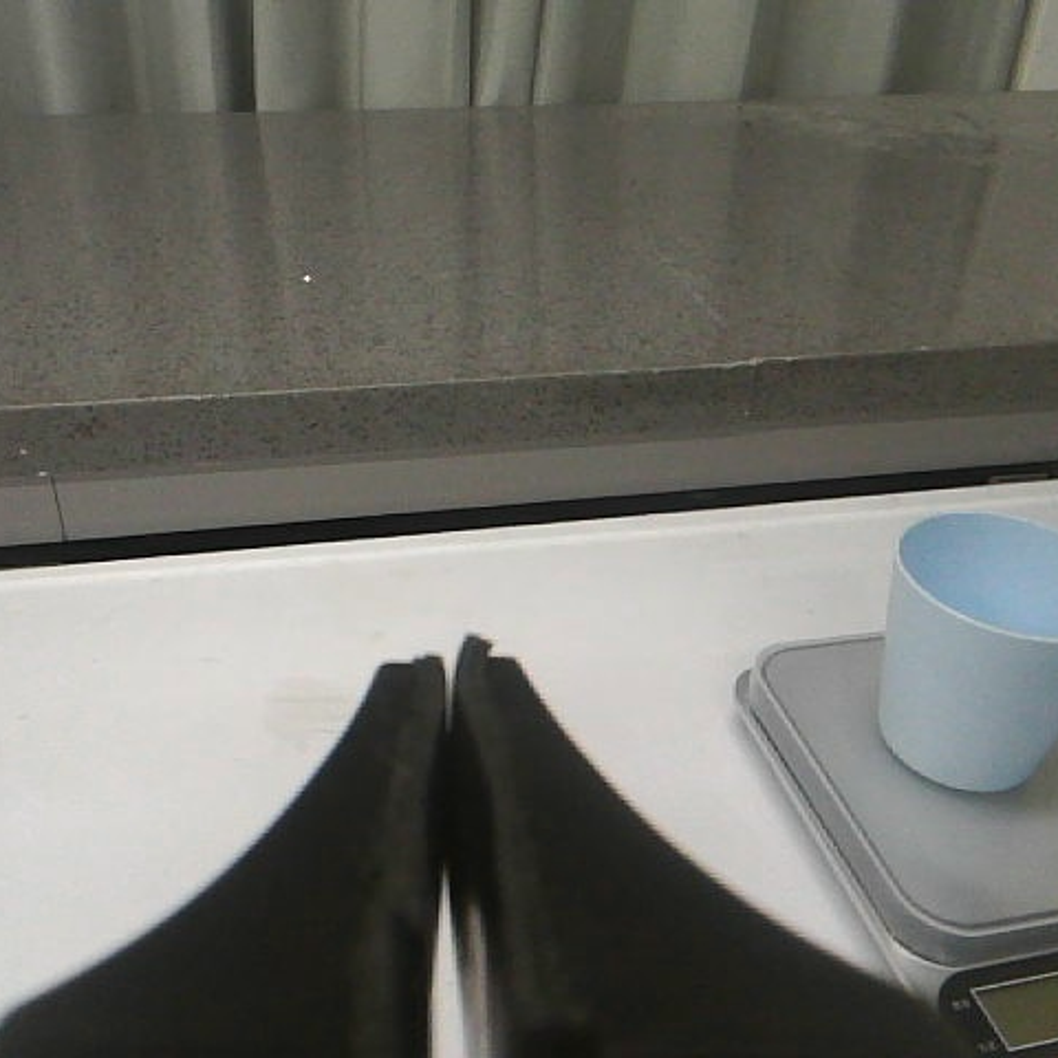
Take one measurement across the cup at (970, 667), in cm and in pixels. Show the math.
Actual size ~ 10.1 cm
Opposite edges: (918, 772), (1041, 526)
Apparent size = sqrt((1041 - 918)**2 + (772 - 526)**2) = 275 px
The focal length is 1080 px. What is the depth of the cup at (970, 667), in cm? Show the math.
Depth = focal length * actual size / apparent size = 1080 * 10.1 / 275 = 39.7 cm
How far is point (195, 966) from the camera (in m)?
0.063
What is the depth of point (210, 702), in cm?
49.0
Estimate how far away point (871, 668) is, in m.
0.460
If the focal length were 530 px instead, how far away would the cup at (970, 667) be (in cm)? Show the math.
Depth = focal length * actual size / apparent size = 530 * 10.1 / 275 = 19.5 cm
